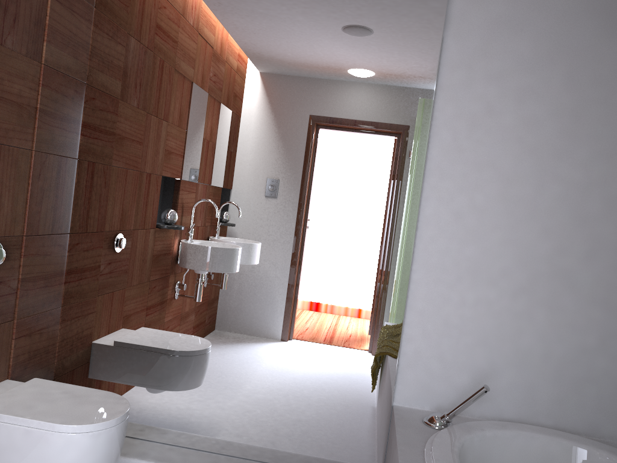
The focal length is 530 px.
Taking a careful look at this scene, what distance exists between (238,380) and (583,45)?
6.16ft

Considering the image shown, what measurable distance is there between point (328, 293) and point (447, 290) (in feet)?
1.55

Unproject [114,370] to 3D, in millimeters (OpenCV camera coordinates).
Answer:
(-825, 589, 2268)

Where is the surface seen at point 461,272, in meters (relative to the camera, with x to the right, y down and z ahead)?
(0.60, 0.16, 2.10)

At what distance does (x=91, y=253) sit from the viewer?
2.27 metres

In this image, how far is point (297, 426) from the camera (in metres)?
2.18

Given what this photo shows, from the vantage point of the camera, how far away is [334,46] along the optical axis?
212cm

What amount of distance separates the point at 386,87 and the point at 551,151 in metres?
0.68

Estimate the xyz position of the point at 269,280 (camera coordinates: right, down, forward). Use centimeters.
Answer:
(-16, 20, 217)

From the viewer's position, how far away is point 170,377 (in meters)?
2.24

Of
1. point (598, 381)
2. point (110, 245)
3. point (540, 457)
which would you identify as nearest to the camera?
point (540, 457)

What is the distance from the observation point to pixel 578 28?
2025 mm

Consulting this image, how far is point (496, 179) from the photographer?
2.08 m

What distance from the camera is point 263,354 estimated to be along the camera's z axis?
2.19m

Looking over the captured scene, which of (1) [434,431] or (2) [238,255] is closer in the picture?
(1) [434,431]

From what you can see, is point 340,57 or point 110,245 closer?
point 340,57

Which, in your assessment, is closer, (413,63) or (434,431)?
(434,431)

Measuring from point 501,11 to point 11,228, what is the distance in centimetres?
199

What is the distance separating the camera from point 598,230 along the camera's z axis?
6.68 feet

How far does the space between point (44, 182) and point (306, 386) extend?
51.2 inches

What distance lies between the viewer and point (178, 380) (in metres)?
2.23

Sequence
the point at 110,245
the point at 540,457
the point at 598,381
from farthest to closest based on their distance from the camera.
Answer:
1. the point at 110,245
2. the point at 598,381
3. the point at 540,457

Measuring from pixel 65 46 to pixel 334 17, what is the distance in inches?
41.5
